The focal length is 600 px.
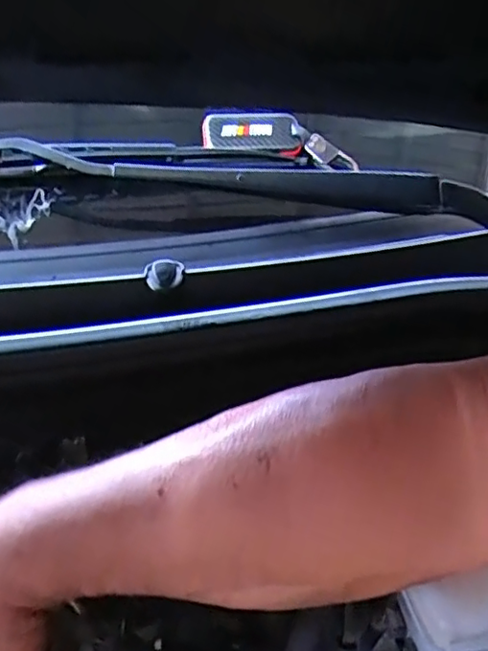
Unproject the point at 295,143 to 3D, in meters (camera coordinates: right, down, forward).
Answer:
(0.043, -0.152, 0.494)

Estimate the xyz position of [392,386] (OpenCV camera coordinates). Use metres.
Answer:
(0.066, 0.027, 0.263)

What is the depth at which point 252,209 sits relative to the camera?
50.8 cm

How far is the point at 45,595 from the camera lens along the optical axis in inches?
10.94

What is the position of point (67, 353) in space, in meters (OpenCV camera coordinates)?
(-0.101, 0.016, 0.348)

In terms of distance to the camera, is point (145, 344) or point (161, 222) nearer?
point (145, 344)

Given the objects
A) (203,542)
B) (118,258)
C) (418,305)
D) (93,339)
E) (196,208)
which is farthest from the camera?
(196,208)

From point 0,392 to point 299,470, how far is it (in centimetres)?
20.0

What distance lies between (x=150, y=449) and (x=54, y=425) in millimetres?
117

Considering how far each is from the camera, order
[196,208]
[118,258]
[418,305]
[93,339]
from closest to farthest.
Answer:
[93,339]
[418,305]
[118,258]
[196,208]

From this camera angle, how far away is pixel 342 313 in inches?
14.95

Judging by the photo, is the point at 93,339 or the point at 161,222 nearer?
the point at 93,339

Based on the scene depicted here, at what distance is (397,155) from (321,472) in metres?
0.357

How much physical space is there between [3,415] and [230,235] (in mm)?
209

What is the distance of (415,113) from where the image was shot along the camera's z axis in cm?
36.7

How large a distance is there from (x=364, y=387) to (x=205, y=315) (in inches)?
5.15

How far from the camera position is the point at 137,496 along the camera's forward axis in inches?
10.85

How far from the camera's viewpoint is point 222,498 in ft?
0.859

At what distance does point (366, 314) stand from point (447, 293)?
61mm

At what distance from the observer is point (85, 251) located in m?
0.447

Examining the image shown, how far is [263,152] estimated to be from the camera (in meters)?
0.486

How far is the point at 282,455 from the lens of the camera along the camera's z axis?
258mm

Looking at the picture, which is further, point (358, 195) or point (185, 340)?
point (358, 195)
